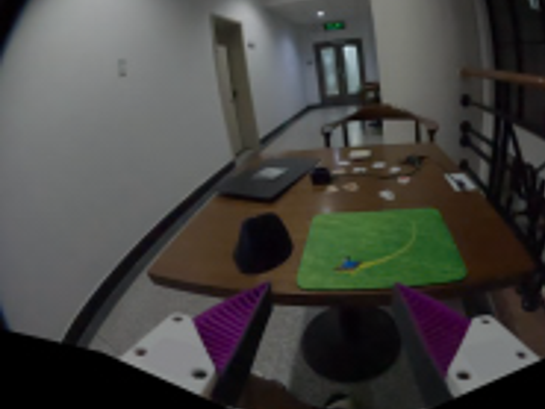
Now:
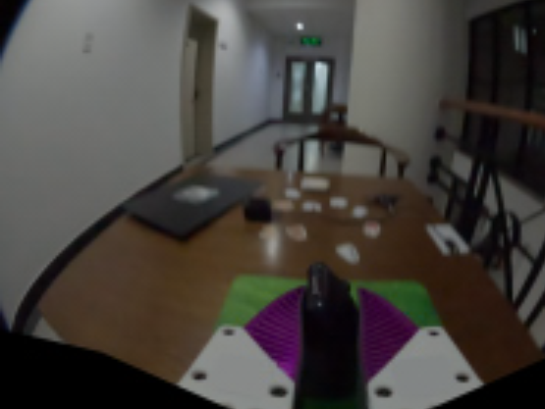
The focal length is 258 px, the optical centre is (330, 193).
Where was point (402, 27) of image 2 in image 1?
[417, 7]
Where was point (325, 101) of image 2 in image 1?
[359, 81]
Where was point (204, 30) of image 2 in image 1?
[230, 35]
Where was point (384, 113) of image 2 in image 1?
[416, 88]
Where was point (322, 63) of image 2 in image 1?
[349, 45]
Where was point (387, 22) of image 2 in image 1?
[402, 4]
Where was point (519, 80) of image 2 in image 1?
[540, 39]
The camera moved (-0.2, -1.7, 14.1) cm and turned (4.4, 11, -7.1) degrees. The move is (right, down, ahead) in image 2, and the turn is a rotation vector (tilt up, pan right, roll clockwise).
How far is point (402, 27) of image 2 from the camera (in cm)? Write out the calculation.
Same point in image 1: (417, 7)
Lens distortion: too large to triangulate
Depth ≈ 118.0 cm
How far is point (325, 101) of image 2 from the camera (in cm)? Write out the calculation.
Same point in image 1: (359, 81)
Lens distortion: too large to triangulate
Depth ≈ 581.4 cm
